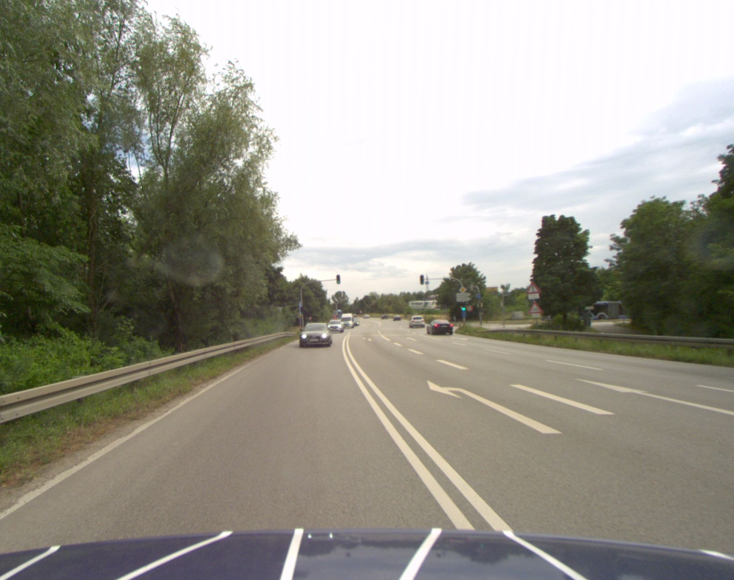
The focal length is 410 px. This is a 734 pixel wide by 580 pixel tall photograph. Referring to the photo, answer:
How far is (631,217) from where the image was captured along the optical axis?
4027 centimetres

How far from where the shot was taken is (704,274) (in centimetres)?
2812

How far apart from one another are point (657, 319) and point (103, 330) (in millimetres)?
41242

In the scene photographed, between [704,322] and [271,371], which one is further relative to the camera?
[704,322]

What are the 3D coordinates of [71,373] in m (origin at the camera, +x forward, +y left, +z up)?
(8.64, 7.17, -1.99)

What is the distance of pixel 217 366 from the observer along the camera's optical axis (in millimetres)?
12632

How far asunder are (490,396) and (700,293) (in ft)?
81.8

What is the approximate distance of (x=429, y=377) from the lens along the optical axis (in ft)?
39.1

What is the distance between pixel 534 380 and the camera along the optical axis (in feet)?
37.5

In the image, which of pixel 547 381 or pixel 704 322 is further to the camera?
pixel 704 322

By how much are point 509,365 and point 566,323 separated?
94.3ft

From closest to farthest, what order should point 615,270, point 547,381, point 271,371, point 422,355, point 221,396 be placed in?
1. point 221,396
2. point 547,381
3. point 271,371
4. point 422,355
5. point 615,270

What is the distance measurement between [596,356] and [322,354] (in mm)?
11682

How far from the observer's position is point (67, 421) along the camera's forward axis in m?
5.16

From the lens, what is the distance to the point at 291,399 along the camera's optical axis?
330 inches

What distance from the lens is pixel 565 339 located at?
24.2 meters

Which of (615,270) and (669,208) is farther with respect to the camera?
(615,270)

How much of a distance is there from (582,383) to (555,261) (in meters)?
33.0

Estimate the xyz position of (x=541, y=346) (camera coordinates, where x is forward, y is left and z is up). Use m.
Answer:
(24.33, -9.33, -3.27)

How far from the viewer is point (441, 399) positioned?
8629 millimetres

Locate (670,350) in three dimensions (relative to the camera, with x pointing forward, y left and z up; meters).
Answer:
(17.25, -11.06, -2.40)

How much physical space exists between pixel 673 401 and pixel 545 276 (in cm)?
3492

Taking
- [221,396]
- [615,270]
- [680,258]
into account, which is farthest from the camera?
[615,270]
